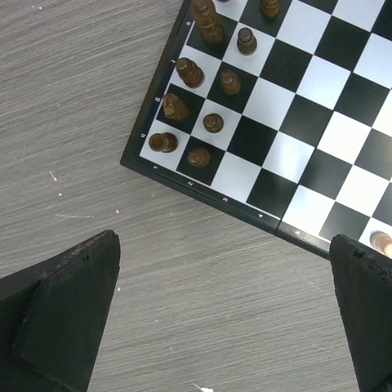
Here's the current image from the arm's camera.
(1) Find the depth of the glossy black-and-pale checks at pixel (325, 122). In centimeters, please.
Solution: 26.6 centimeters from the camera.
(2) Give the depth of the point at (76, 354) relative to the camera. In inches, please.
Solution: Depth: 4.4 inches.
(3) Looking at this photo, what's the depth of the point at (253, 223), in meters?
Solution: It's 0.288 meters away.
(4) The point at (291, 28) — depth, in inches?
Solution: It's about 10.3 inches away.
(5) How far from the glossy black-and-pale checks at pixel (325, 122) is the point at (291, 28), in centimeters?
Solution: roughly 7.6 centimeters
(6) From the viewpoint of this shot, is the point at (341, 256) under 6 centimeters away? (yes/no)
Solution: no
